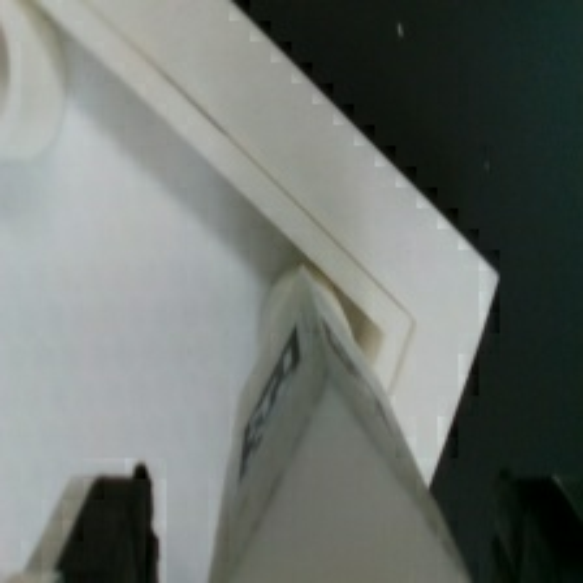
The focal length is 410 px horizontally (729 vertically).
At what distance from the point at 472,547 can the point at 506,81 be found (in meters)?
0.10

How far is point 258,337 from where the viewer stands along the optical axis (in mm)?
154

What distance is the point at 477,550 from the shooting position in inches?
6.73

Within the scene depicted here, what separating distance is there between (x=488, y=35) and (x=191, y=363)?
5.11 inches

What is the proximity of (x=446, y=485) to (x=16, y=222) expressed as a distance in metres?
0.17

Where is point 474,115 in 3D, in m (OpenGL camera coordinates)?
(0.067, 0.036, -0.154)

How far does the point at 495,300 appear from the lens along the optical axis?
0.529 feet

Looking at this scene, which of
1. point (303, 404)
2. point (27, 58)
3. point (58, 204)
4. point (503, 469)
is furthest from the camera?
point (503, 469)

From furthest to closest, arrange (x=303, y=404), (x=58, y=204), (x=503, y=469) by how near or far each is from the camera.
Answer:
(x=503, y=469)
(x=58, y=204)
(x=303, y=404)

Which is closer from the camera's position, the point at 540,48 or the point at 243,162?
the point at 243,162

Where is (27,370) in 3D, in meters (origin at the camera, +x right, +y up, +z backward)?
(-0.099, -0.018, -0.153)

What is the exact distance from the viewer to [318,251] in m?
0.13

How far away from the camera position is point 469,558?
0.561ft

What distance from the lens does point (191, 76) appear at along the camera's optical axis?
121mm

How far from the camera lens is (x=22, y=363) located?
0.15m

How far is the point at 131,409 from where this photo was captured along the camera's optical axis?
15.6cm

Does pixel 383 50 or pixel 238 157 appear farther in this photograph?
pixel 383 50

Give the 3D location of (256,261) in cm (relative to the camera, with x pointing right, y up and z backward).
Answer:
(-1.5, 0.5, -15.3)

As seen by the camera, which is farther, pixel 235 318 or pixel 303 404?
pixel 235 318

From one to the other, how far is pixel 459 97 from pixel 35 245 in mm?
158

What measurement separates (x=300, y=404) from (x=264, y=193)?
66 mm

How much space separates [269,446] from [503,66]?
0.428 ft

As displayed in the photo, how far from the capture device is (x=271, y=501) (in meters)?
0.06
